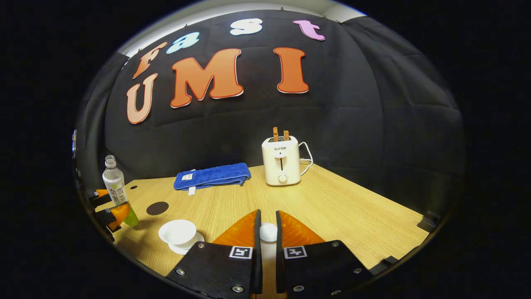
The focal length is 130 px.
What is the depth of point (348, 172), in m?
0.67
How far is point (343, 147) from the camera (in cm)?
66.6
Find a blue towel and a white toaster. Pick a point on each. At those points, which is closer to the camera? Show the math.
Blue towel: pixel (229, 175), depth: about 56.1 cm
White toaster: pixel (281, 150), depth: about 42.5 cm
Depths: 42.5 < 56.1
Answer: white toaster
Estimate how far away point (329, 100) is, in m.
0.63
